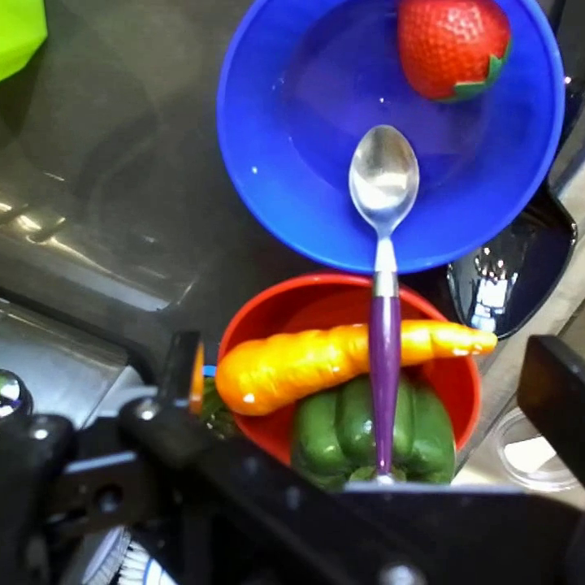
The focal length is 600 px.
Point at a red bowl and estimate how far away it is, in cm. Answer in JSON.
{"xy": [317, 301], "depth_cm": 32.7}
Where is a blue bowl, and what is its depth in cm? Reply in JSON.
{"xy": [314, 86], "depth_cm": 28.7}
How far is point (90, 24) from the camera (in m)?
0.303
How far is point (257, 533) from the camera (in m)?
0.080
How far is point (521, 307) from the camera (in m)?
0.281
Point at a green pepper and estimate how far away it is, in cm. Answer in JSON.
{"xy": [331, 444], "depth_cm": 29.3}
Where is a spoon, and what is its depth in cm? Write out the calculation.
Pixel: (382, 171)
Opposite edges: (383, 125), (383, 476)
Size in the image = 476 - 125 = 351 px
Actual size ≈ 16.5 cm
Distance = focal length * actual size / size in the image = 600 * 16.5 / 351 = 28.2 cm
